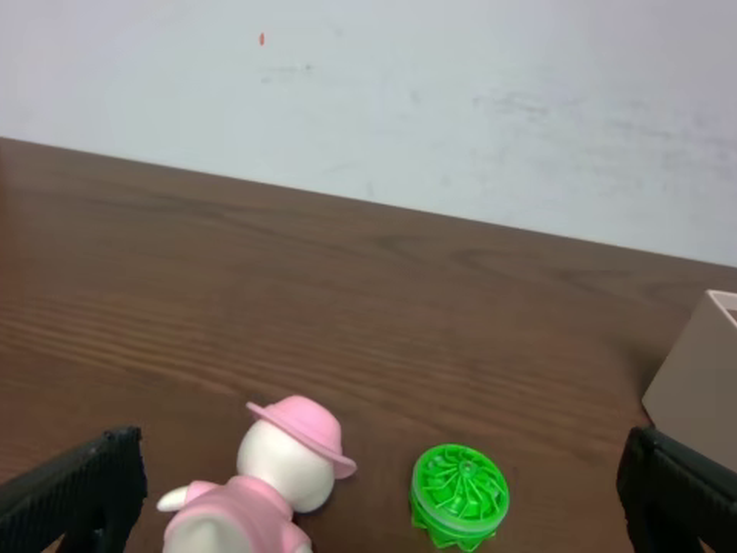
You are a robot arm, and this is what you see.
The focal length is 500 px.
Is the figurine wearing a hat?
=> Yes, it is.
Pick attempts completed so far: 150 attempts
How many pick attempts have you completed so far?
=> 150 attempts
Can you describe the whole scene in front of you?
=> I'm looking at a dark brown wood-grain tabletop with a pale wall behind it. A white and pink figurine wearing a pink hat lies near a round, bright green ribbed object, and part of a light-coloured box shows at the right. My black gripper fingers come in from both lower sides.
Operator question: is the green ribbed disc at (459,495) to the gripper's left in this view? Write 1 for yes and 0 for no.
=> 0
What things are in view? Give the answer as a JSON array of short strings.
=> ["pink and white figurine", "green ribbed round object", "light-coloured box", "brown wooden table", "white wall", "black gripper fingers"]
